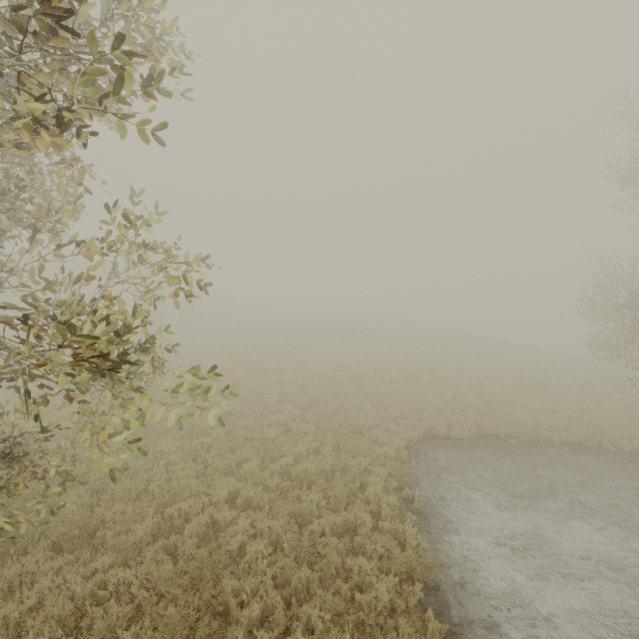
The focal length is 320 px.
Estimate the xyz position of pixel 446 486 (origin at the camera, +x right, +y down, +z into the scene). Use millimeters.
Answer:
(3720, 4887, 9336)

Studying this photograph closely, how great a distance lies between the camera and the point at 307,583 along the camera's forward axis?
5.91 meters

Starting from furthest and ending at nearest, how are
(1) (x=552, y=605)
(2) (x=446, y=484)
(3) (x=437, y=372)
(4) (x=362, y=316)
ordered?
(4) (x=362, y=316) → (3) (x=437, y=372) → (2) (x=446, y=484) → (1) (x=552, y=605)

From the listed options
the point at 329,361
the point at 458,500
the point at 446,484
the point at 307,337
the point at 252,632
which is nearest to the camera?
the point at 252,632

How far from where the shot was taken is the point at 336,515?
7320 millimetres

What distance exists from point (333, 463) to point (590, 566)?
611cm

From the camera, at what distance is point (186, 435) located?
10211 millimetres

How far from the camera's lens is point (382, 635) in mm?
5094

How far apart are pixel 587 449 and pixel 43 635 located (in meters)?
15.8

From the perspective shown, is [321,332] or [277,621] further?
[321,332]

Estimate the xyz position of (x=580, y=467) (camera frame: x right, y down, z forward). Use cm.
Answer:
(882, 501, 1079)

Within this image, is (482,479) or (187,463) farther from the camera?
(482,479)

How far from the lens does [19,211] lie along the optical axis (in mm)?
5246

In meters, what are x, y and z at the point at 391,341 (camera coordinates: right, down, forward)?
(6.43, 1.99, 28.36)

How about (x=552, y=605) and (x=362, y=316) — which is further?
(x=362, y=316)

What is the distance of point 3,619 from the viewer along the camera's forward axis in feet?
16.0

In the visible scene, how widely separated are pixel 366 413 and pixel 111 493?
8.59m

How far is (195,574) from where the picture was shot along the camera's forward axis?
5.59 metres

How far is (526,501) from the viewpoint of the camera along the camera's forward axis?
29.3ft

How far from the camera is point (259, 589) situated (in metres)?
5.61
